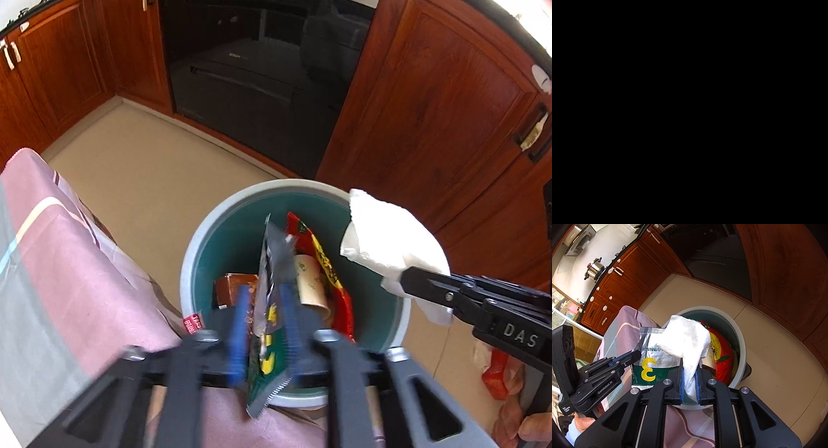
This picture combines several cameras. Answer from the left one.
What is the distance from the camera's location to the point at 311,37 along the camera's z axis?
1.177 feet

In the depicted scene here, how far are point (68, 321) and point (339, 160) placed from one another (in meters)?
0.601

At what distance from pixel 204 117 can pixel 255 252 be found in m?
0.614

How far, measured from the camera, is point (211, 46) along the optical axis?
1.588 ft

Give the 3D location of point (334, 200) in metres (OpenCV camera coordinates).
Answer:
(0.068, -0.028, 0.269)

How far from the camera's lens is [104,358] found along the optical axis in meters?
0.107

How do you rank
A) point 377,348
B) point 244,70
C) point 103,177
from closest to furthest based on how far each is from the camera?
point 377,348, point 244,70, point 103,177

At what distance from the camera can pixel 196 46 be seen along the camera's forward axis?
501mm

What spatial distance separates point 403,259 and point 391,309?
122 mm

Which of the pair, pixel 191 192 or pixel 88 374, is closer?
pixel 88 374

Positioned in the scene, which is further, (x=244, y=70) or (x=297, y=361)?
(x=244, y=70)

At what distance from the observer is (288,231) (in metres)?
0.324

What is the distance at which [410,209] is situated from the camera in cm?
54.1

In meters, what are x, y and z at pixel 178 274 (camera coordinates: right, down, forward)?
(-0.278, 0.144, 0.627)

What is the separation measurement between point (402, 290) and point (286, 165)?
608mm

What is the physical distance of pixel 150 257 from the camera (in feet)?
2.090

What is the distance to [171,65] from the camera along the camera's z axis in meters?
0.602

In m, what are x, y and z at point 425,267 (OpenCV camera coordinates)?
(0.099, 0.027, 0.132)

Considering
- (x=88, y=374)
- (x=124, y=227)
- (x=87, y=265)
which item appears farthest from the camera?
(x=124, y=227)

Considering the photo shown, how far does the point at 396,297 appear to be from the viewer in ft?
0.744

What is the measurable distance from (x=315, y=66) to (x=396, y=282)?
0.452m

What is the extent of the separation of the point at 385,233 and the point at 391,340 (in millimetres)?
128

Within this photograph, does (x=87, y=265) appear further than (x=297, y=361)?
Yes
